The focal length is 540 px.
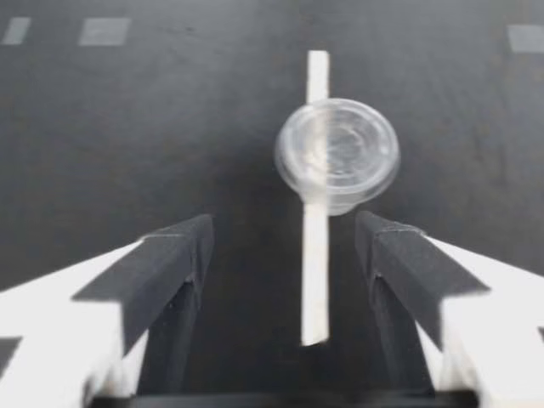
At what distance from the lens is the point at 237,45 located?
27.3 cm

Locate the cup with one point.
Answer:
(337, 152)

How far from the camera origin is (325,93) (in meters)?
0.257

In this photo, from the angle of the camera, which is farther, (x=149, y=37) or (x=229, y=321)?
(x=149, y=37)

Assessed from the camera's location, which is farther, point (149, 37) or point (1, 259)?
point (149, 37)

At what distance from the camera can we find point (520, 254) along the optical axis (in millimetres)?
219

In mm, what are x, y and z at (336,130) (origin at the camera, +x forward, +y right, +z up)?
(222, 19, 29)

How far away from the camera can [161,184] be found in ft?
0.774

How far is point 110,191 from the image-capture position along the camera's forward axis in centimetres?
23.5

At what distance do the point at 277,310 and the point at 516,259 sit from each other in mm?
98

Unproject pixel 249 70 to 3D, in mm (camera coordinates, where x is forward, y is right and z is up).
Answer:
(265, -19, 64)

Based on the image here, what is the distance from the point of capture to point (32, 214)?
0.230 metres

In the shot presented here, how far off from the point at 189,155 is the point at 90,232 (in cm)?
5.4

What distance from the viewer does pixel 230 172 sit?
9.39 inches

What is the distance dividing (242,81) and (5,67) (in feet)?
0.388

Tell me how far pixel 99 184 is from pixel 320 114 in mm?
100

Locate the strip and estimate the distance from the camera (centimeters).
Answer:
[316, 272], 21.6 centimeters

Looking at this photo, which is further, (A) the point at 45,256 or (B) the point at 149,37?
(B) the point at 149,37

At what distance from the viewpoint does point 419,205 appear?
0.753ft
